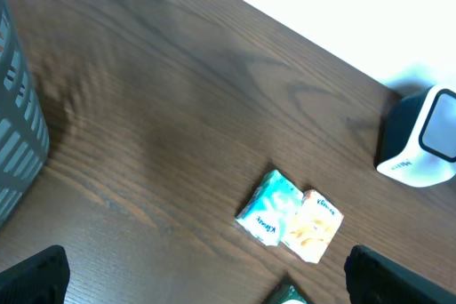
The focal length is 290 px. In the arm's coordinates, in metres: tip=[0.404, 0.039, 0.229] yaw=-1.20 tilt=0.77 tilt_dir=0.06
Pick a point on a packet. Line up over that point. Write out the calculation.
Packet: pixel (275, 204)
Spot straight below the gripper: (140, 246)
Gap right in the image: about 0.145 m
Gap up in the image: about 0.048 m
Image right, in the arm's axes = (cos(yaw), sin(yaw)) = (cos(-1.20), sin(-1.20)) = (0.362, -0.932)
Image up, in the arm's axes = (-sin(yaw), cos(yaw)) = (0.932, 0.362)
Move = gap right * image right + gap up * image up = 0.145 * (0.362, -0.932) + 0.048 * (0.932, 0.362) = (0.097, -0.118) m
New position = tip + move = (0.404, 0.039) + (0.097, -0.118) = (0.501, -0.079) m
Length of the move = sqrt(0.097^2 + (-0.118)^2) = 0.153 m
Already lined up (within 0.02 m)? 0.153 >= 0.02, so no
